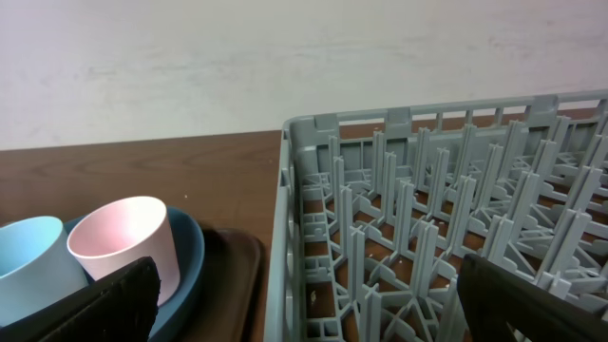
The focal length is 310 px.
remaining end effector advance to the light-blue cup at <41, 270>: 10cm.
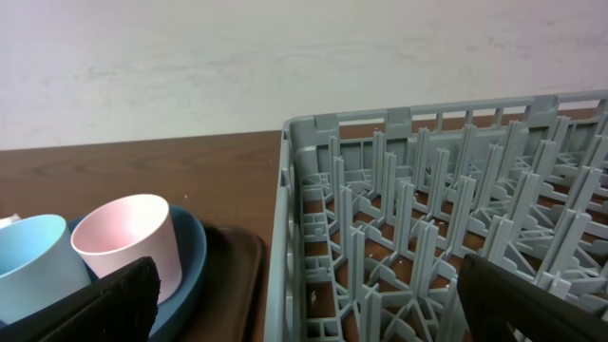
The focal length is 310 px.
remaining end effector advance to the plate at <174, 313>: 9cm.
